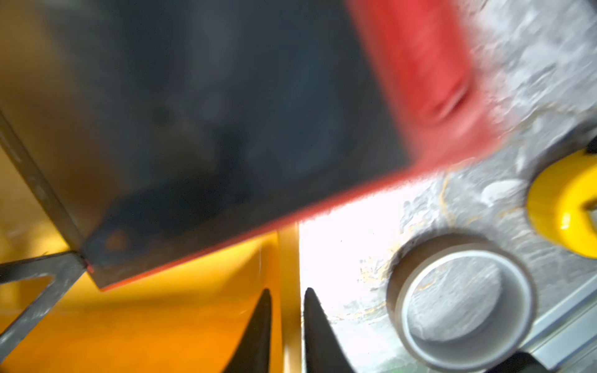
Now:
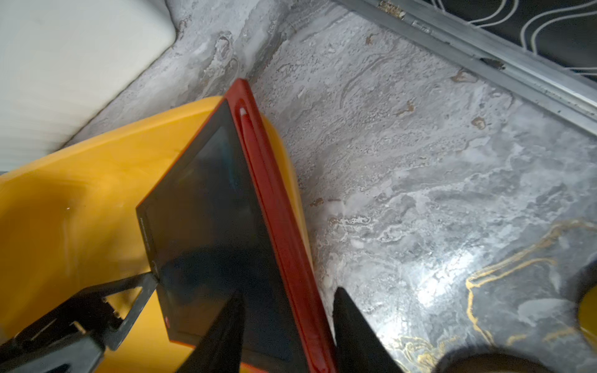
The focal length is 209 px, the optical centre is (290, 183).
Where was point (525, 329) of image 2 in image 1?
[483, 209]
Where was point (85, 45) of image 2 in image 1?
out of view
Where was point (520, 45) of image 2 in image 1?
out of view
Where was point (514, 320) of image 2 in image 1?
[477, 201]
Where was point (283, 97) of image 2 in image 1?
out of view
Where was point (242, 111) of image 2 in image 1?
moved
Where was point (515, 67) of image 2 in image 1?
out of view
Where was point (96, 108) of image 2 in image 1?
out of view
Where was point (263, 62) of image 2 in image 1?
out of view
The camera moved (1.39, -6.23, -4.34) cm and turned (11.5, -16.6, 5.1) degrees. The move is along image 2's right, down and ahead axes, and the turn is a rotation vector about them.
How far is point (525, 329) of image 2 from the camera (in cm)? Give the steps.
Match in image 1: (483, 209)
Lens distortion: small, but non-square pixels can throw off triangulation
Depth by eye ≈ 13.8 cm
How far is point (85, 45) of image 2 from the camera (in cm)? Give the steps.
Match in image 1: out of view, so can't triangulate
Depth by eye ≈ 19.2 cm
